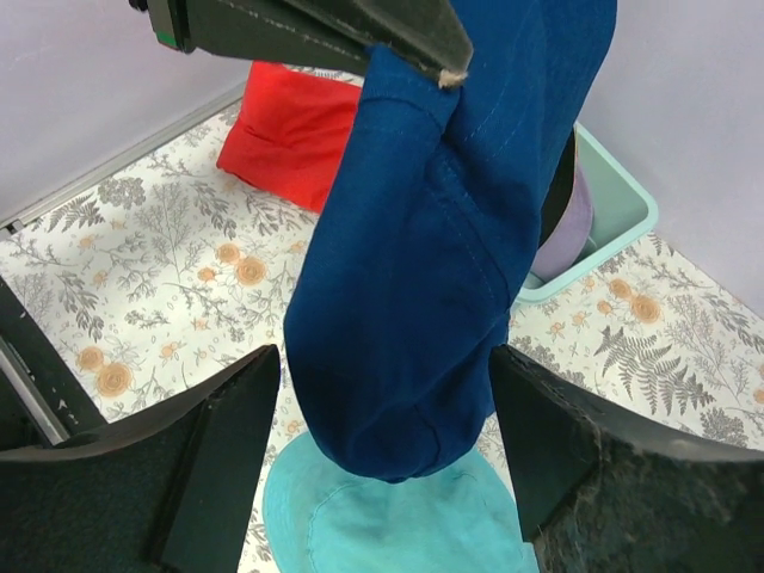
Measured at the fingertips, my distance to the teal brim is 20.2cm.
